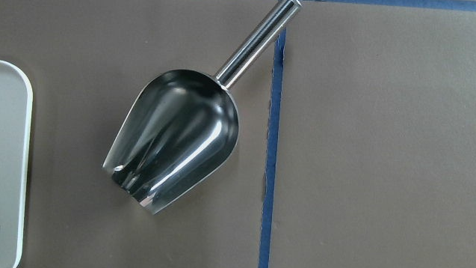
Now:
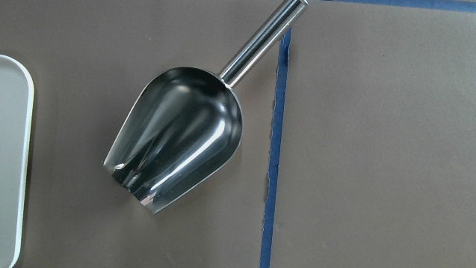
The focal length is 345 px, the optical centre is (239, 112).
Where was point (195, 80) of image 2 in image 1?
[191, 82]
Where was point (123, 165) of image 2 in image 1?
[122, 166]
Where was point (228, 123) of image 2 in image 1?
[225, 124]
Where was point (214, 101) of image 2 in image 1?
[210, 102]
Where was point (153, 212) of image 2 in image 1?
[153, 212]
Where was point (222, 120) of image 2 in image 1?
[219, 121]
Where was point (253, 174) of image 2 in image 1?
[251, 173]
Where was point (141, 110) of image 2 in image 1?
[139, 112]
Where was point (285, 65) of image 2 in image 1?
[280, 65]
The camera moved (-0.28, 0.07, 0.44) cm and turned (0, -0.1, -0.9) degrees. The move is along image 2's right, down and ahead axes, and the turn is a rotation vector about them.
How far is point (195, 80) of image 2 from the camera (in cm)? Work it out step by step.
In image 1: (191, 82)
Lens distortion: small
Without the rotation = (191, 82) rotated by (0, 0.1, 0.9) degrees = (192, 81)
Shift in x = 192 - 195 = -3 px, too small to triangulate
Estimated depth: about 30.4 cm
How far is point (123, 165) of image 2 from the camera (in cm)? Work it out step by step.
In image 1: (122, 166)
Lens distortion: small
Without the rotation = (122, 166) rotated by (0, 0.1, 0.9) degrees = (122, 164)
Shift in x = 122 - 123 = -1 px, too small to triangulate
Estimated depth: about 32.1 cm
